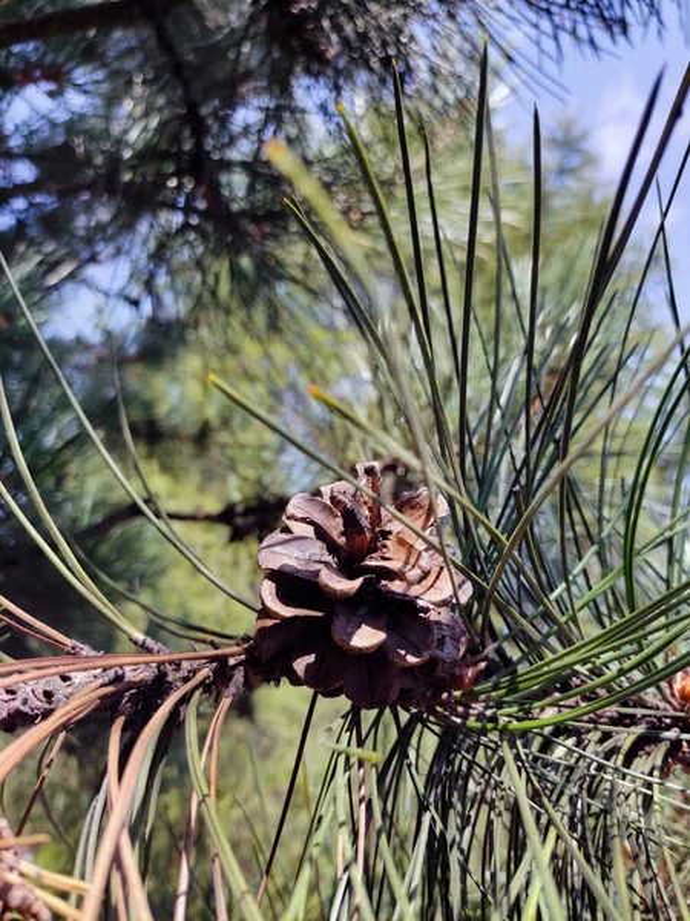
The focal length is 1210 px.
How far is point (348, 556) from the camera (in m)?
0.31
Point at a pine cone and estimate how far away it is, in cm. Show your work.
Position in the image: (359, 596)
Endpoints: (316, 495), (402, 697)
Span in pixels = √((402 - 316)² + (697 - 495)²) = 220 px
Physical span ≈ 5.5 cm
Depth = focal length · physical span / span in pixels = 1210 · 5.5 / 220 = 30.2 cm
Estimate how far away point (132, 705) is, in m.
0.29
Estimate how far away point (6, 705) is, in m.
0.28
